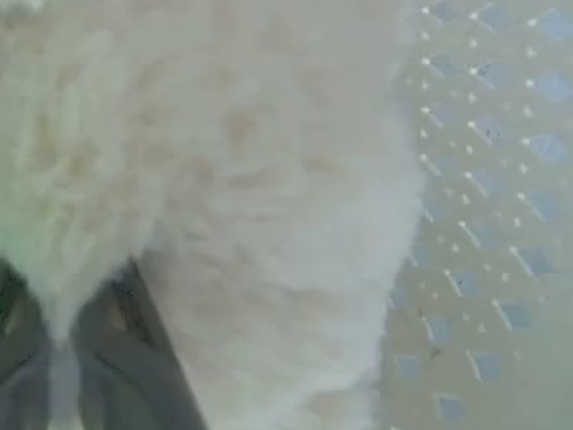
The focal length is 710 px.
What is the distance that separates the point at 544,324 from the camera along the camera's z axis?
6.86 inches

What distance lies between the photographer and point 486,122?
179 mm

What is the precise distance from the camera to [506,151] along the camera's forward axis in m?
0.18

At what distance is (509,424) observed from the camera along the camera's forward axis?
6.82 inches

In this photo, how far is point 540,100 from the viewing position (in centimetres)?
16.8

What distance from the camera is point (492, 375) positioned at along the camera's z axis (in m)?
0.18

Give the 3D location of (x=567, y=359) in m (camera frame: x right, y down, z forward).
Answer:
(0.056, 0.030, 0.170)

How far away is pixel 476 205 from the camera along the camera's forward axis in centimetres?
18.4

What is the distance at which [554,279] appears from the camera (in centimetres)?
17.3

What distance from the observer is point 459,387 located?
18.2cm
